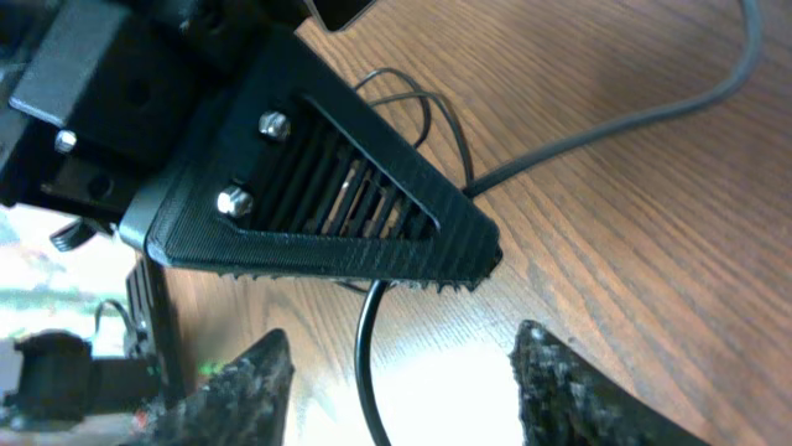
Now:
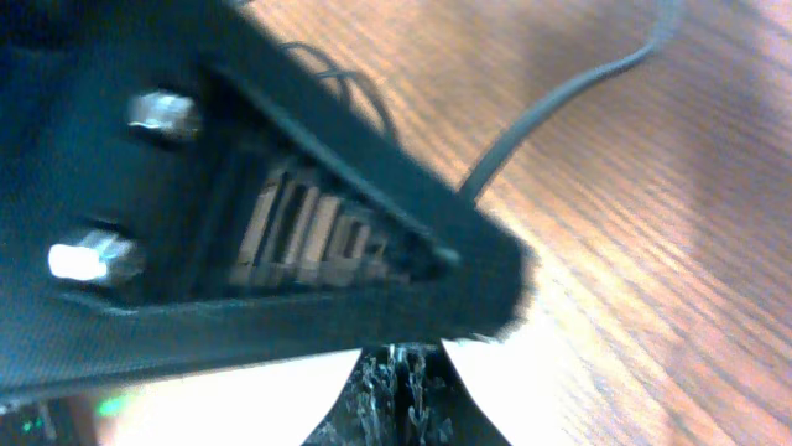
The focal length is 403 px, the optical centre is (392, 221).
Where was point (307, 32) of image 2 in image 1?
[397, 60]
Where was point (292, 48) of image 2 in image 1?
[382, 74]
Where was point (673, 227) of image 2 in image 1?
[735, 243]
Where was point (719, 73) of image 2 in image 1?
out of view
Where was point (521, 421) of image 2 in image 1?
hidden
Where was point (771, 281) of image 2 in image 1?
out of view
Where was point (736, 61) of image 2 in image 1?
out of view
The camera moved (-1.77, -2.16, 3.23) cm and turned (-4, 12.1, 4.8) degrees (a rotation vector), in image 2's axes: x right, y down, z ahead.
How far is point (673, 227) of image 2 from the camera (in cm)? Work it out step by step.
Same point in image 1: (735, 243)
Lens distortion: small
Without the rotation = (735, 243) rotated by (4, -12.1, -4.8) degrees = (609, 192)
Disparity in x = 609 − 673 = -64 px
Pixels from centre = 609 − 392 = 217 px
Depth = (focal length × move right − pixels from centre × move ahead) / disparity = (403 × (-1.77) − 217 × 3.23) / (-64) = (-713.31 − 700.91) / (-64) = -1414.22 / (-64) = 22.1 cm
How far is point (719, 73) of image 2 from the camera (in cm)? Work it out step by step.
Same point in image 1: out of view, so can't triangulate
Depth by eye ≈ 22.5 cm
